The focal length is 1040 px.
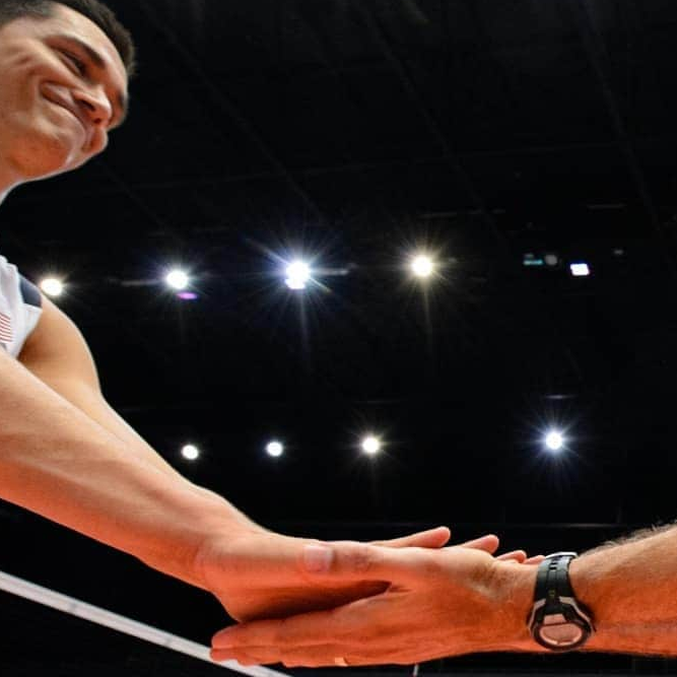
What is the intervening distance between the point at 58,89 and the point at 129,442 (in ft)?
2.02

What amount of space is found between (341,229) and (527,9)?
440 cm

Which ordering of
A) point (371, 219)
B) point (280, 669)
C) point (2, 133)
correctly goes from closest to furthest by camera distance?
point (2, 133) → point (371, 219) → point (280, 669)

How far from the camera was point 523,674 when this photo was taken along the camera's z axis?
25.0 metres

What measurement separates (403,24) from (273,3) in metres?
1.27

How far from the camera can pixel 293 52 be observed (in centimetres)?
1082

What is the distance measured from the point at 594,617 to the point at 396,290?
43.8ft

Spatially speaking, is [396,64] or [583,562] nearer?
[583,562]

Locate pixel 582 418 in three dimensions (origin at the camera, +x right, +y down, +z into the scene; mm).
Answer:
(4391, 1444, 18465)

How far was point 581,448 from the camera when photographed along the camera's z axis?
19.7 metres

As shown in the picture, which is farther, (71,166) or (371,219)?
(371,219)

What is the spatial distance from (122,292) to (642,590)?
15.0 m

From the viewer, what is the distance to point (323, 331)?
16.5 meters

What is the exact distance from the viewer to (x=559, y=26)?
33.1 feet

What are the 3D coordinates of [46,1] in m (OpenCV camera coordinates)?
(-0.50, -0.58, 1.84)

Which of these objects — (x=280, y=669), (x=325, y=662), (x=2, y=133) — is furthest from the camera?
(x=280, y=669)

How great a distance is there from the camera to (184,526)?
3.64 ft

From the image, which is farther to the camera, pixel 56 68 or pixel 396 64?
pixel 396 64

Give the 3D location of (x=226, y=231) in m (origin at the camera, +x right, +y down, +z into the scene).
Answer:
(-1.48, -1.41, 14.02)

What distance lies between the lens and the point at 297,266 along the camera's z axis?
1452 cm

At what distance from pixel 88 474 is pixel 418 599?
556 millimetres

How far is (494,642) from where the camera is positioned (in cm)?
158

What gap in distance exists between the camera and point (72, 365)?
76.9 inches
